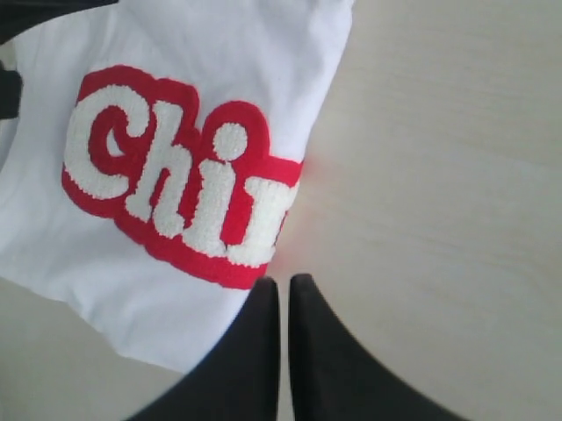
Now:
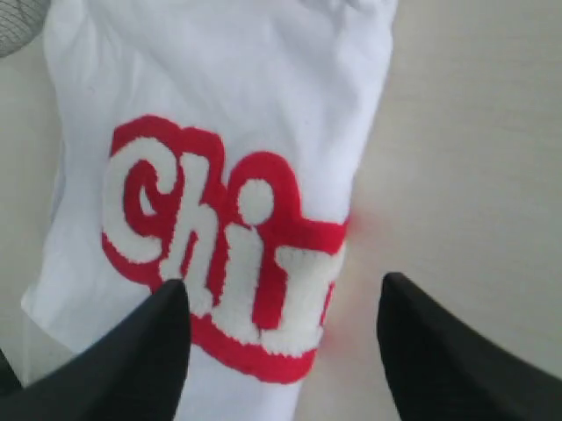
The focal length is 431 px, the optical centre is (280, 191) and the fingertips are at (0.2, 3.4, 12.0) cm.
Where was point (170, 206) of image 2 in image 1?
[140, 148]
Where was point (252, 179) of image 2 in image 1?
[228, 123]
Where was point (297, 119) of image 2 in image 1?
[271, 76]
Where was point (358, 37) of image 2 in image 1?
[327, 14]
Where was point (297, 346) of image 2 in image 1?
[256, 258]
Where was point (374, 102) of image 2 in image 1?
[334, 67]
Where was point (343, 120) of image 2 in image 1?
[309, 79]
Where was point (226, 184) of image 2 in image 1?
[201, 128]
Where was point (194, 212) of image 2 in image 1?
[166, 152]
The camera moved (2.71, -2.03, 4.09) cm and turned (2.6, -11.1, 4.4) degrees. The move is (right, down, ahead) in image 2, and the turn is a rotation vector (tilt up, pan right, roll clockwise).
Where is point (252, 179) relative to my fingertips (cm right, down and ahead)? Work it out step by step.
Same point in image 1: (228, 123)
Lens distortion: small
With the camera's turn undone = (228, 123) rotated by (-2.6, 11.1, -4.4) degrees = (308, 144)
Disparity in x = 308 − 252 = 56 px
Pixels from centre = 308 − 280 = 28 px
Depth = (focal length × move right − pixels from centre × move ahead) ÷ disparity = (431 × 2.71 − 28 × 4.09) ÷ 56 = (1168.01 − 114.52) ÷ 56 = 1053.49 ÷ 56 = 18.8 cm
Right of the camera = (x − centre x) × depth ÷ focal length = (252 − 280) × 18.8 ÷ 431 = -1.2 cm
Down from the camera = (y − centre y) × depth ÷ focal length = (179 − 191) × 18.8 ÷ 431 = -0.5 cm
From the fingertips = (right, down, depth) − fingertips = (-1.2, -0.5, 18.8) − (0.2, 3.4, 12.0) = (-1.4, -3.9, 6.8) cm
Would closing now pinch that exact spot? no
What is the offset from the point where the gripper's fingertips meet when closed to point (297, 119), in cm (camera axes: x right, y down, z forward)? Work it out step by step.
Same point in image 1: (271, 76)
Lens distortion: small
With the camera's turn undone = (271, 76) rotated by (-2.6, 11.1, -4.4) degrees = (347, 93)
Disparity in x = 347 − 297 = 50 px
Pixels from centre = 347 − 280 = 67 px
Depth = (focal length × move right − pixels from centre × move ahead) ÷ disparity = (431 × 2.71 − 67 × 4.09) ÷ 50 = (1168.01 − 274.03) ÷ 50 = 893.98 ÷ 50 = 17.9 cm
Right of the camera = (x − centre x) × depth ÷ focal length = (297 − 280) × 17.9 ÷ 431 = 0.7 cm
Down from the camera = (y − centre y) × depth ÷ focal length = (119 − 191) × 17.9 ÷ 431 = -3.0 cm
From the fingertips = (right, down, depth) − fingertips = (0.7, -3.0, 17.9) − (0.2, 3.4, 12.0) = (0.5, -6.4, 5.9) cm
Would closing now pinch that exact spot? no
